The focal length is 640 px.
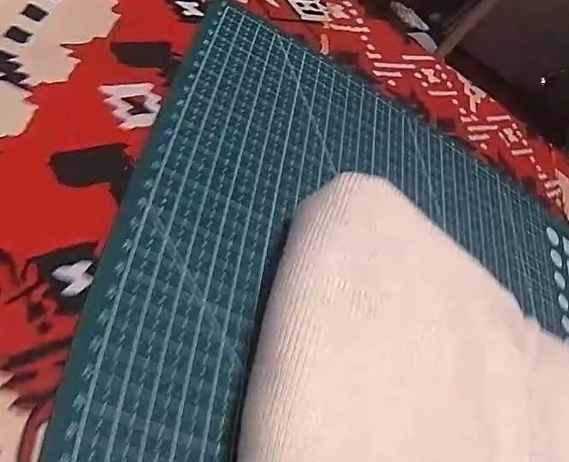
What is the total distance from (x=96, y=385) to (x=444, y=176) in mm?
247

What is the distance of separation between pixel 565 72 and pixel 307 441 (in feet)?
5.886

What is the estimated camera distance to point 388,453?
197 mm

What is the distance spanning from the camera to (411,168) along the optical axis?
0.351 meters

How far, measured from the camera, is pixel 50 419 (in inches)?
6.77

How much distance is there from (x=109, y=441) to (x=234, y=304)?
2.85 inches

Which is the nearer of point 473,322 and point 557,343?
point 473,322

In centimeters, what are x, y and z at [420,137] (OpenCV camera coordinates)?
(7.9, -5.8, 37.3)

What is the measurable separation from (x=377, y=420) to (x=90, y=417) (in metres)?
0.093

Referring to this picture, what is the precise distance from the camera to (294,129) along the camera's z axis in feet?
1.013

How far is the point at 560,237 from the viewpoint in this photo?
0.414 m

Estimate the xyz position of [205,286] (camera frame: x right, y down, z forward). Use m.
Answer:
(-0.028, 0.020, 0.230)

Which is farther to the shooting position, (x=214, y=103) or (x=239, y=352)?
(x=214, y=103)

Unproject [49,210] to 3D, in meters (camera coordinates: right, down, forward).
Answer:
(-0.082, -0.010, 0.212)

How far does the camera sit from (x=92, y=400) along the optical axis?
0.182 m

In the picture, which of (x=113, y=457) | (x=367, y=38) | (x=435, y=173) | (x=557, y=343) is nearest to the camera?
(x=113, y=457)

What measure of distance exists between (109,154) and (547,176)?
348 mm

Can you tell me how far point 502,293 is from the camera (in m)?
0.268

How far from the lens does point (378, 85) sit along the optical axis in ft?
1.258

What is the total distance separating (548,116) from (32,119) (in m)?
1.677

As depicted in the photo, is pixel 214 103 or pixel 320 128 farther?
pixel 320 128

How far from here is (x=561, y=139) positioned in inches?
61.80

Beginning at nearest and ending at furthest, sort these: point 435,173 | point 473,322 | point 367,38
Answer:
point 473,322 → point 435,173 → point 367,38
